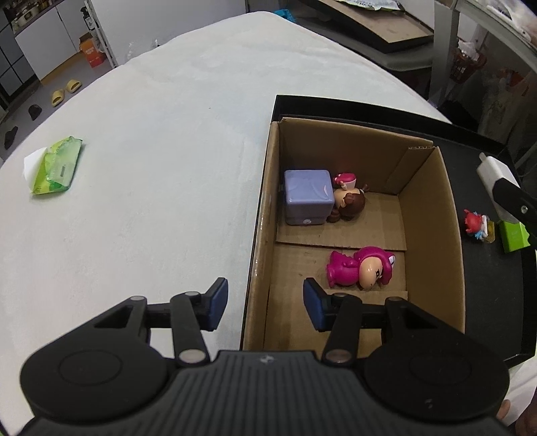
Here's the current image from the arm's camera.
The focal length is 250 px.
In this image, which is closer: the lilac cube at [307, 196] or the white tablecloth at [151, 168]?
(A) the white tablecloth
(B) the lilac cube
(B)
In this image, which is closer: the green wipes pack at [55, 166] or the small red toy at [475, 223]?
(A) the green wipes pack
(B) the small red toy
(B)
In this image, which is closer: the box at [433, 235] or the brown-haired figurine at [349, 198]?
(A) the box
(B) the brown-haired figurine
(A)
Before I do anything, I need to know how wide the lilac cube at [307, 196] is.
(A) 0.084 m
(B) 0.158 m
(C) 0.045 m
(C)
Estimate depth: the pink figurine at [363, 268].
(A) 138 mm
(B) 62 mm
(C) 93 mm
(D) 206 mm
(D)
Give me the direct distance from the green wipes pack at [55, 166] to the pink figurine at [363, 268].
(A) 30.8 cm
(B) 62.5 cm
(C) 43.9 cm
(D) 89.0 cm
(C)
